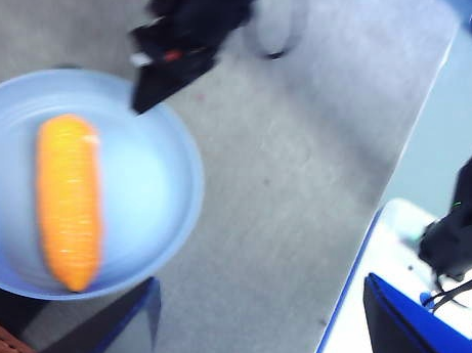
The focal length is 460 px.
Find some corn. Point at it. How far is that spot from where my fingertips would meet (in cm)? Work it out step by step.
Where the fingertips would meet: pixel (267, 288), depth ≈ 12.3 cm
Corn: pixel (69, 197), depth ≈ 40.2 cm
Ahead = object depth − fingertip depth = 40.2 − 12.3 = 27.9 cm
Right of the fingertips ≈ -16.8 cm
Down from the fingertips ≈ -1.1 cm
Distance = √(ahead² + right² + down²) = √(27.9² + (-16.8)² + (-1.1)²) = 32.6 cm
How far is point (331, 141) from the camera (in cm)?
59.9
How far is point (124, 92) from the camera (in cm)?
51.0
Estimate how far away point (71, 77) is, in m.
0.490
